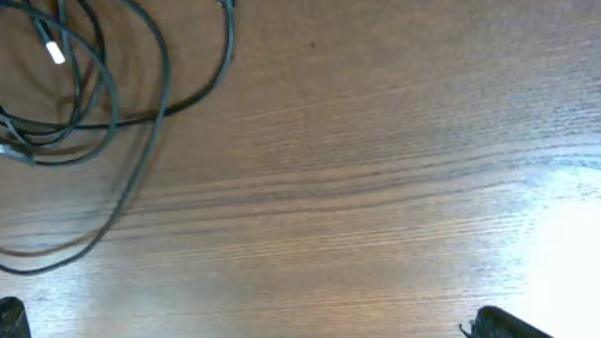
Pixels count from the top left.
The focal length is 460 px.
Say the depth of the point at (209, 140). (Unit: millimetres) It's 282mm away.
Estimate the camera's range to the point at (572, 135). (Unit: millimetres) Roughly 255mm.
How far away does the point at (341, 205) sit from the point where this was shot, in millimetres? Looks like 288mm.
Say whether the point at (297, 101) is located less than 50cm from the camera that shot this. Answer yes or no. yes
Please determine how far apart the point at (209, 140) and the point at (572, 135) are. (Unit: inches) Close to 7.9in.
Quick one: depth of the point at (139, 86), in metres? I'd say 0.273m.
